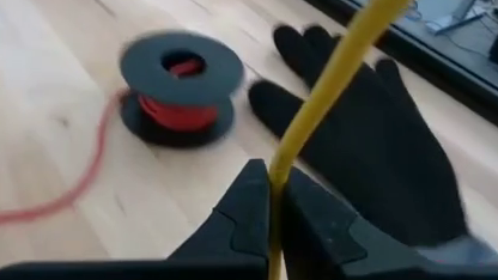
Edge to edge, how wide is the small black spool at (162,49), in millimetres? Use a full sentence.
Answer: Edge to edge, the small black spool at (162,49) spans 52 mm.
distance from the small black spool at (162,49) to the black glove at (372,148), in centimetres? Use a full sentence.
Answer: The Euclidean distance from the small black spool at (162,49) to the black glove at (372,148) measures 13.1 cm.
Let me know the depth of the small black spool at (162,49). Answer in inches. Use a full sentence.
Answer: The distance between the lens and the small black spool at (162,49) is 8.5 in.
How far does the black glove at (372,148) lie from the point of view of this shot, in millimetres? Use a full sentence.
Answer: The distance between the lens and the black glove at (372,148) is 220 mm.
